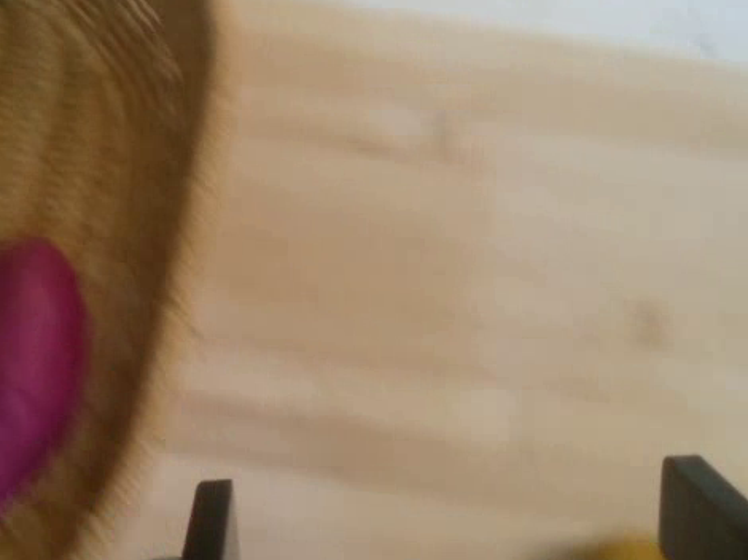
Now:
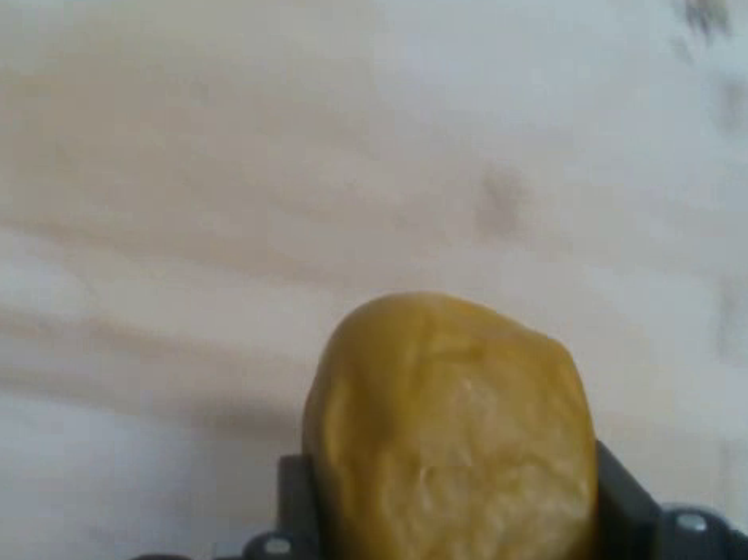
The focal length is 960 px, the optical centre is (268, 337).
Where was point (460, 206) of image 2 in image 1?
[616, 324]
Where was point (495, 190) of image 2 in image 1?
[644, 311]
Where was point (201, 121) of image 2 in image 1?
[409, 258]
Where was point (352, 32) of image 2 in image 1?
[525, 185]
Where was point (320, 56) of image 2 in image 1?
[501, 205]
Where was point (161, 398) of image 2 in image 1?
[386, 477]
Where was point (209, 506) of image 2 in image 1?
out of view
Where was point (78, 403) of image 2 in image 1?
[323, 480]
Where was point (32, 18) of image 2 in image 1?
[278, 179]
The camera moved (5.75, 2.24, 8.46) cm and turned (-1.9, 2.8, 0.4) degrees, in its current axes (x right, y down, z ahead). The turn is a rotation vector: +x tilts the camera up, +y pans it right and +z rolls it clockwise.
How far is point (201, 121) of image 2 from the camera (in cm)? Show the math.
In image 1: (409, 258)
Lens distortion: small
Without the rotation = (409, 258) rotated by (1.9, -2.8, -0.4) degrees = (361, 226)
Parallax in x = 361 - 201 = 160 px
Pixels from centre = 361 - 268 = 93 px
Depth = (focal length × move right - pixels from centre × move ahead) / parallax = (960 × 5.75 - 93 × 8.46) / 160 = (5520 - 786.78) / 160 = 4733.22 / 160 = 29.6 cm
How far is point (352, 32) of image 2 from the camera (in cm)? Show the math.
In image 1: (525, 185)
Lens distortion: small
Without the rotation = (525, 185) rotated by (1.9, -2.8, -0.4) degrees = (476, 153)
Parallax in x = 476 - 352 = 124 px
Pixels from centre = 476 - 268 = 208 px
Depth = (focal length × move right - pixels from centre × move ahead) / parallax = (960 × 5.75 - 208 × 8.46) / 124 = (5520 - 1759.68) / 124 = 3760.32 / 124 = 30.3 cm
